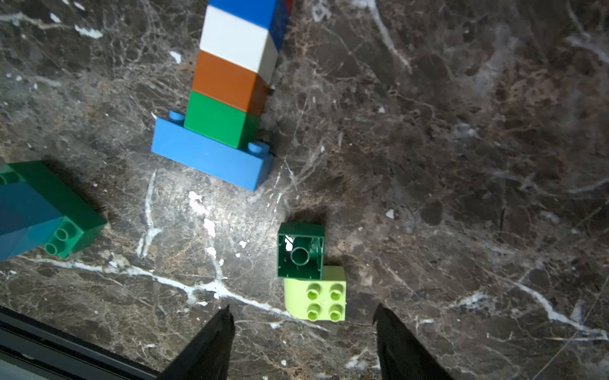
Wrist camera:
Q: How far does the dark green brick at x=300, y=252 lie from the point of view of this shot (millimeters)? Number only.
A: 152
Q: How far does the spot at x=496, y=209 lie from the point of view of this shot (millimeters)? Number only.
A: 153
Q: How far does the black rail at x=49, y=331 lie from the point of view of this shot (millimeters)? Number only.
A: 204
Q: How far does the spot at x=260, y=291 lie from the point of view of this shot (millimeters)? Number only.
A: 180
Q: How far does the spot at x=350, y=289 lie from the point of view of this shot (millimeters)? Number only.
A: 175
